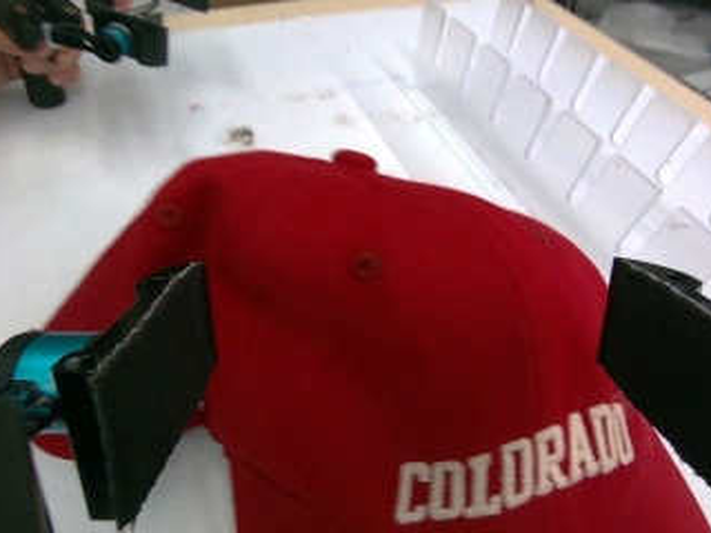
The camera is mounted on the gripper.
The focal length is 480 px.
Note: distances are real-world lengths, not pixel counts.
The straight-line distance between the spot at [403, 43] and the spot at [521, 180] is 8.7 inches.
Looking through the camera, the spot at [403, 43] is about 17.3 inches away.
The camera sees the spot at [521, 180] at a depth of 11.4 inches.
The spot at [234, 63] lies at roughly 15.9 inches from the camera.
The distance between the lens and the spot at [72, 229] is 10.6 inches.
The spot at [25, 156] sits 12.3 inches from the camera.
